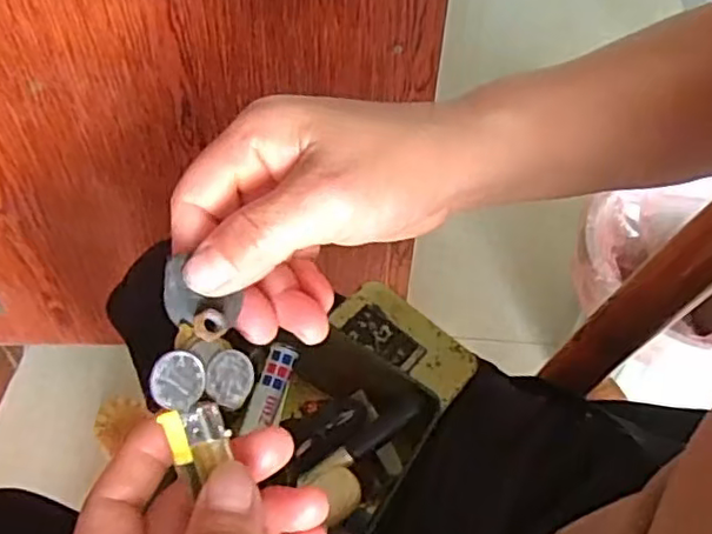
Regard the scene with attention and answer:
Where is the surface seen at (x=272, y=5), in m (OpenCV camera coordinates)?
(-0.062, -0.194, 0.526)

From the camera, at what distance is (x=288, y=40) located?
549 millimetres

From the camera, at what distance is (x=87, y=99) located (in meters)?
0.590

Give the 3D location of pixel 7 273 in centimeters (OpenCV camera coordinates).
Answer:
(-37.2, 0.7, 76.1)

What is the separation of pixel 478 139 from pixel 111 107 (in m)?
0.434

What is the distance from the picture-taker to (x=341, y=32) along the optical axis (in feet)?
1.789

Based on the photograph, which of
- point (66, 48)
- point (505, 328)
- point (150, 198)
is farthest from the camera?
point (505, 328)

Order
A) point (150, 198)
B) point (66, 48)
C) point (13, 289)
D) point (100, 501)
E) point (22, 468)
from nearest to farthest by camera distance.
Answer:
point (100, 501)
point (66, 48)
point (150, 198)
point (13, 289)
point (22, 468)

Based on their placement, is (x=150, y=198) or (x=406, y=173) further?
(x=150, y=198)

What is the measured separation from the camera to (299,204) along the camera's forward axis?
0.228 m

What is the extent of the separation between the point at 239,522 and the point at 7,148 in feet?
1.737

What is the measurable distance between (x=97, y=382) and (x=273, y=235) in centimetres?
80.8

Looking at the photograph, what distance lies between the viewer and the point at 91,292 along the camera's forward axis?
30.98 inches

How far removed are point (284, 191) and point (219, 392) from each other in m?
0.071

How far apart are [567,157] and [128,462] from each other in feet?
0.654

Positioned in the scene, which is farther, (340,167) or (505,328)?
(505,328)

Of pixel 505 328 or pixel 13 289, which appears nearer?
pixel 13 289

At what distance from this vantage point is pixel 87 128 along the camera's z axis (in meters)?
0.616

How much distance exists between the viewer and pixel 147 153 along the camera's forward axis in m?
0.639

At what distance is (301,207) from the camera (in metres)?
0.228

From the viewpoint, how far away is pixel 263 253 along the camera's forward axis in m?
0.230

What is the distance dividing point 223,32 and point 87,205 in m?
0.245

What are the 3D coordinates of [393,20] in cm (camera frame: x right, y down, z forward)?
(2.9, -18.8, 53.9)
